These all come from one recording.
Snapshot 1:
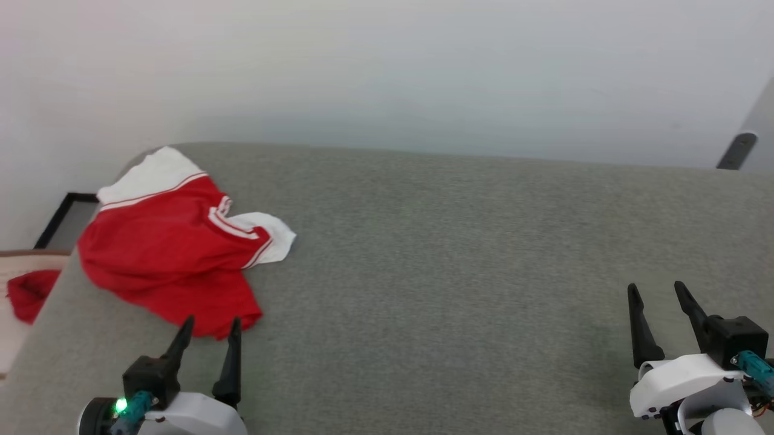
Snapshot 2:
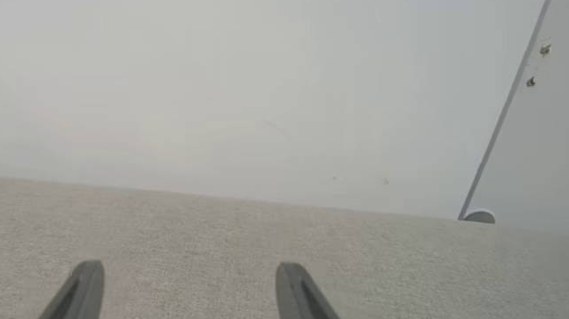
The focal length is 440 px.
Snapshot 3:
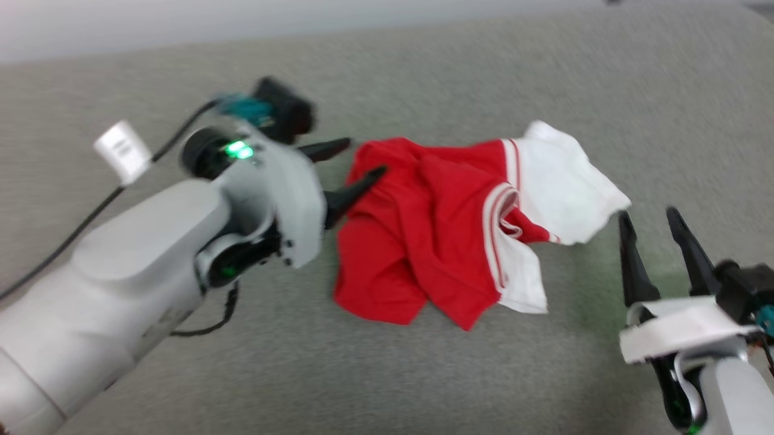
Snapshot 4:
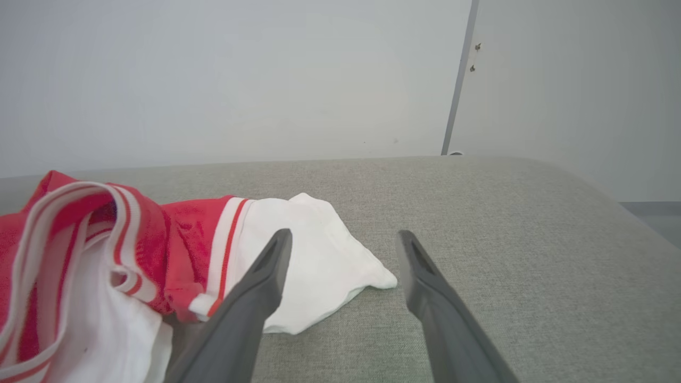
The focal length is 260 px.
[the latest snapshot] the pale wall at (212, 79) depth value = 17.7 inches.
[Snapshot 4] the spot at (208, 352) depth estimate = 2.4 inches.
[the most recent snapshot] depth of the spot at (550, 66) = 19.5 inches.
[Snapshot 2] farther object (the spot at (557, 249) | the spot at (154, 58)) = The spot at (154, 58).
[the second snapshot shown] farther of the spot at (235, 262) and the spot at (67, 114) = The spot at (67, 114).
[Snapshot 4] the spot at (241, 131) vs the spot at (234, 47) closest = The spot at (234, 47).
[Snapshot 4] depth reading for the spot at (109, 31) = 15.8 inches.
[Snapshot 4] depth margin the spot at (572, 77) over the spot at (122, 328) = 14.8 inches.
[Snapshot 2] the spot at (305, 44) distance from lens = 19.7 inches.
